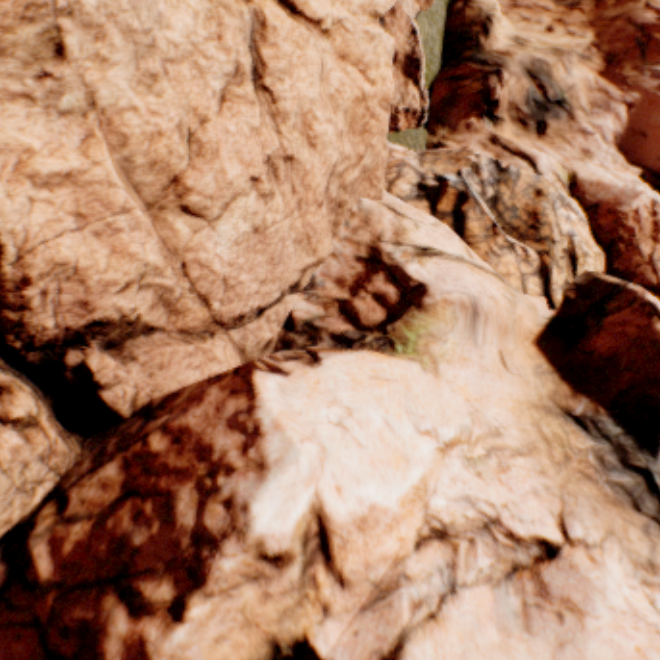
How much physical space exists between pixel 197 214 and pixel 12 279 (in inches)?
78.0

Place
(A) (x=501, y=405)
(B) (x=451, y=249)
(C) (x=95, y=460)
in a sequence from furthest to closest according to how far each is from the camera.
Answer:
(B) (x=451, y=249) → (A) (x=501, y=405) → (C) (x=95, y=460)

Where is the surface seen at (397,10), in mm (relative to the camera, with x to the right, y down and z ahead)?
(1275, -6065, 10977)

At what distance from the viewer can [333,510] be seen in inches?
221

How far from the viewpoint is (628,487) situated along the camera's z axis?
303 inches

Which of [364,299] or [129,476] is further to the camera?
[364,299]

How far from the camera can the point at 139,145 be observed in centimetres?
667

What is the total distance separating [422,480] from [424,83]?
804 cm

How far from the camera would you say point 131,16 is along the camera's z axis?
6239 millimetres

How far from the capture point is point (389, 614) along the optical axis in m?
5.56

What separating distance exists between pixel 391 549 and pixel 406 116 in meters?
8.36

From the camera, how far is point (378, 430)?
6.42 meters

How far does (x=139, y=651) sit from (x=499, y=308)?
6.15m

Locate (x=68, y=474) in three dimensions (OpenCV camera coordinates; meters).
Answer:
(-2.51, 1.36, 6.66)

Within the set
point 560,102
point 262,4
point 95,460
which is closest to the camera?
point 95,460

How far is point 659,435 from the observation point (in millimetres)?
8380

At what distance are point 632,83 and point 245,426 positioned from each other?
1203 cm

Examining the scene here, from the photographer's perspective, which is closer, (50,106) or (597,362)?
(50,106)

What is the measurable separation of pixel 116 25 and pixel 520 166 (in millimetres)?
7864

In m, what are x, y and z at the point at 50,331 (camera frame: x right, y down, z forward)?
(-2.69, -0.03, 6.54)

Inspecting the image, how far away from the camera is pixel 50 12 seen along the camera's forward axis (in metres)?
5.67

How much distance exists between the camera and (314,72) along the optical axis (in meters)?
7.94
